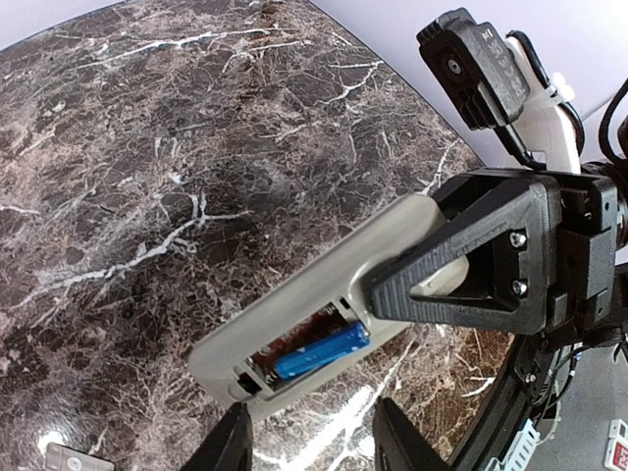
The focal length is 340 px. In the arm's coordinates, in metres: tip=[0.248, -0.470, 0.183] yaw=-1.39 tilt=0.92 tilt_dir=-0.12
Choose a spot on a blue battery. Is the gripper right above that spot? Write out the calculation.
Blue battery: pixel (319, 353)
Going straight down, the gripper lands at: (271, 407)
Offset right in the image ~ 0.013 m
Offset up in the image ~ 0.023 m
Image right, in the arm's axes = (cos(yaw), sin(yaw)) = (cos(-1.39), sin(-1.39)) = (0.180, -0.984)
Image up, in the arm's axes = (-sin(yaw), cos(yaw)) = (0.984, 0.180)
Move = offset right * image right + offset up * image up = 0.013 * (0.180, -0.984) + 0.023 * (0.984, 0.180) = (0.025, -0.009) m
Target = tip + move = (0.248, -0.470) + (0.025, -0.009) = (0.273, -0.479) m
Length of the move = sqrt(0.025**2 + (-0.009)**2) = 0.027 m
Lined up (within 0.02 m)? 0.027 >= 0.02, so no
